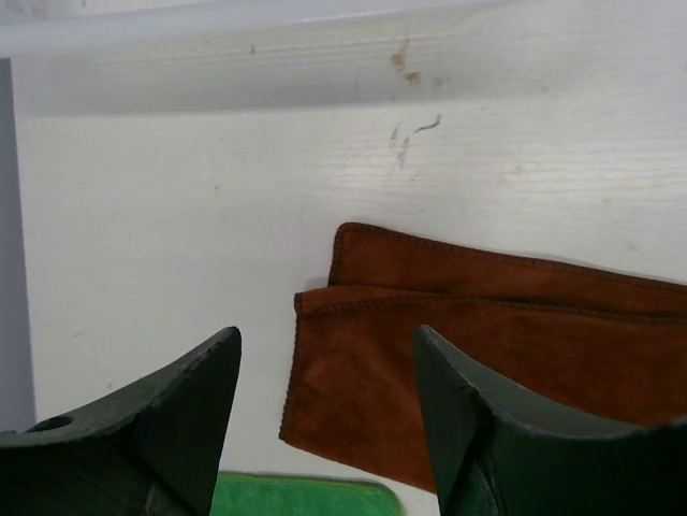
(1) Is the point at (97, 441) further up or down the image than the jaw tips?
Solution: In the image, the point at (97, 441) appears further down.
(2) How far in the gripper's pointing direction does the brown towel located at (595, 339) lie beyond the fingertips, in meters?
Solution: Close to 0.036 m.
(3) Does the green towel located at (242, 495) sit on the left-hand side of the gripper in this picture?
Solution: Yes.
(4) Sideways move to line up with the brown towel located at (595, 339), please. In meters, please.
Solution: Close to 0.141 m to the right.
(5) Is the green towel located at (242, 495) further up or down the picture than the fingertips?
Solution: In the picture, the green towel located at (242, 495) appears further down.
